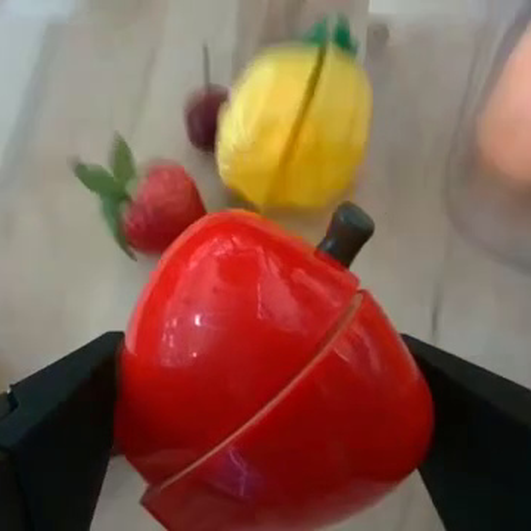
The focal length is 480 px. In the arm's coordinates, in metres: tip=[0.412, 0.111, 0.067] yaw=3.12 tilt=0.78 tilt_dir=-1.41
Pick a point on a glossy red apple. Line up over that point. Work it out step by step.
Glossy red apple: at (275, 375)
Where the gripper would land: (256, 353)
Gap right in the image: about 0.005 m
Gap up in the image: about -0.013 m
Image right, in the arm's axes = (cos(yaw), sin(yaw)) = (cos(3.12), sin(3.12)) = (-1.000, 0.022)
Image up, in the arm's axes = (-sin(yaw), cos(yaw)) = (-0.022, -1.000)
Move = gap right * image right + gap up * image up = 0.005 * (-1.000, 0.022) + (-0.013) * (-0.022, -1.000) = (-0.005, 0.013) m
Goal = tip + move = (0.412, 0.111) + (-0.005, 0.013) = (0.407, 0.124) m
Length of the move = sqrt((-0.005)^2 + 0.013^2) = 0.014 m
Already lined up (within 0.02 m)? 0.014 < 0.02, so yes
